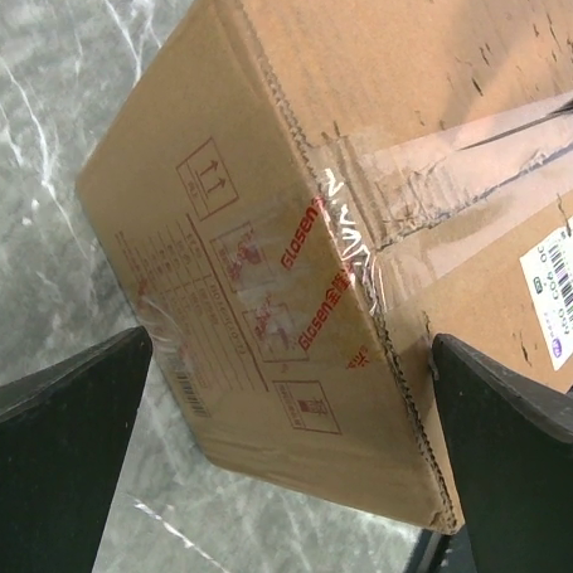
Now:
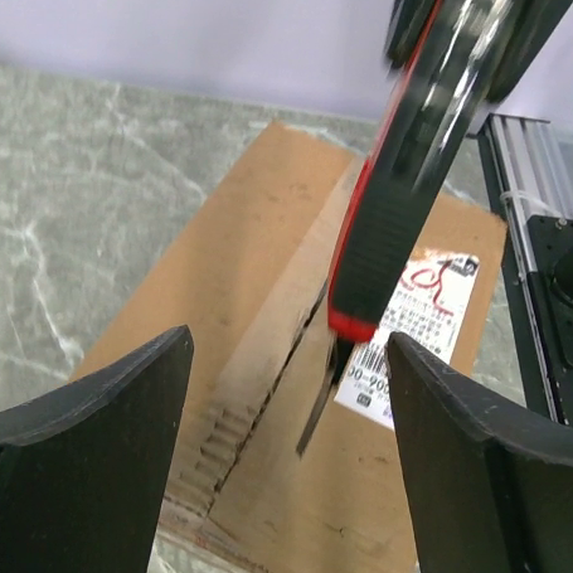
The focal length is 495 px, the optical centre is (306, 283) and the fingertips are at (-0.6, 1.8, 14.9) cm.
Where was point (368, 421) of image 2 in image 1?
[532, 308]
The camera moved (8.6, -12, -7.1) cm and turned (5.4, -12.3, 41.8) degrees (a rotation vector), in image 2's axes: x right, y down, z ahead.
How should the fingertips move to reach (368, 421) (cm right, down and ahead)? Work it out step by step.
In image 1: (532, 308)
Lens distortion: small
With the camera's turn undone = (532, 308) rotated by (-5.4, 12.3, -41.8) degrees = (634, 140)
Shift in y = 140 - 421 = -281 px
Pixels from centre = 140 - 283 = -143 px
Depth = (focal length × move down - pixels from centre × move ahead) / shift = (495 × (-12) - (-143) × (-7.1)) / (-281) = (-5940 - 1015.3) / (-281) = -6955.3 / (-281) = 24.8 cm
Right of the camera = (x - centre x) × depth / focal length = (368 - 306) × 24.8 / 495 = 3.1 cm
Down from the camera = (y - centre y) × depth / focal length = (421 - 283) × 24.8 / 495 = 6.9 cm
Offset = (right, down, depth) - fingertips = (3.1, 6.9, 24.8) - (-0.6, 1.8, 14.9) = (3.7, 5.1, 9.9) cm
Between the fingers? no
